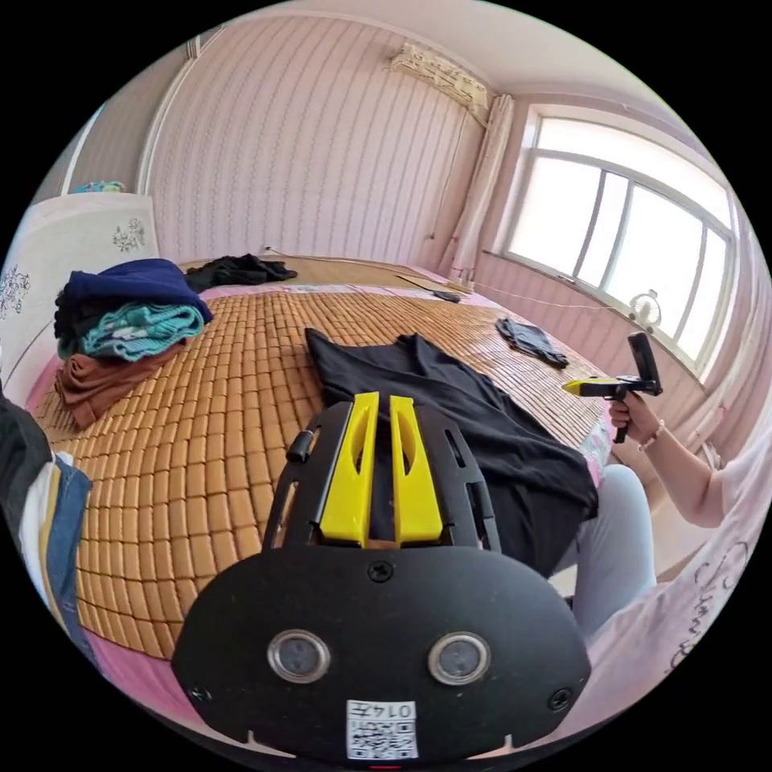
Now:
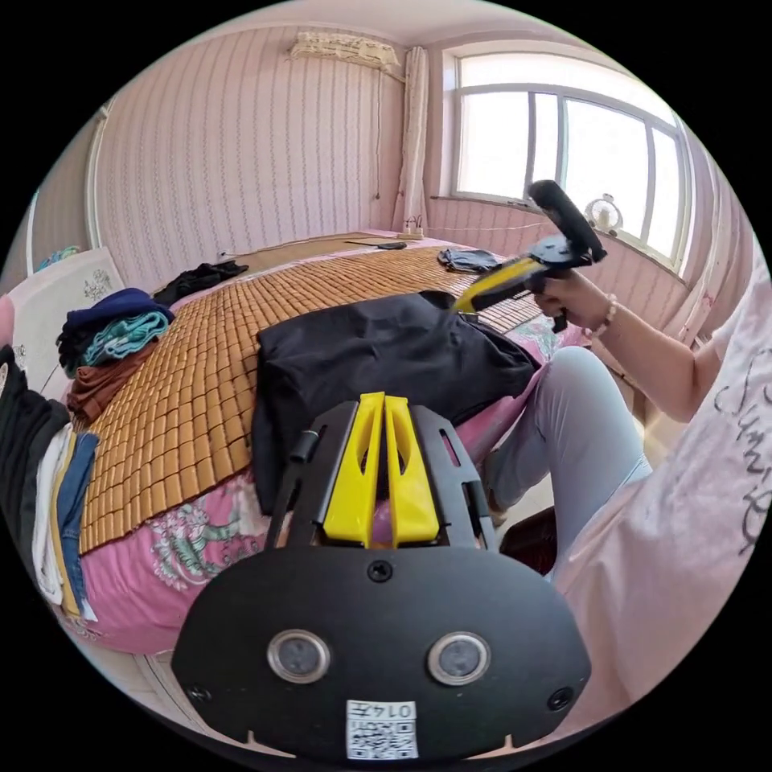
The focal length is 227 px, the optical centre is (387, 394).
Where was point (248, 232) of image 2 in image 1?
[299, 233]
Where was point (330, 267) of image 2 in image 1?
[393, 308]
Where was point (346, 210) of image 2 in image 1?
[400, 241]
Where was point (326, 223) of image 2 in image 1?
[377, 249]
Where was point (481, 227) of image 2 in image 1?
[525, 295]
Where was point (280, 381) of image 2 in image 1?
hidden
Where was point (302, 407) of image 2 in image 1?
hidden
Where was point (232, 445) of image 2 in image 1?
hidden
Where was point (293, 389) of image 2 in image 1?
hidden
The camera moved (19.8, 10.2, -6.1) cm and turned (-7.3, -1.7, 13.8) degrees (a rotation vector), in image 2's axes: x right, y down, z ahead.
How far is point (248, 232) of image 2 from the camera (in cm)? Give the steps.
Match in image 1: (299, 233)
Lens distortion: too large to triangulate
Estimated depth ≈ 143.4 cm
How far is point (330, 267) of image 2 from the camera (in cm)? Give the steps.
Match in image 1: (393, 308)
Lens distortion: too large to triangulate
Estimated depth ≈ 84.3 cm
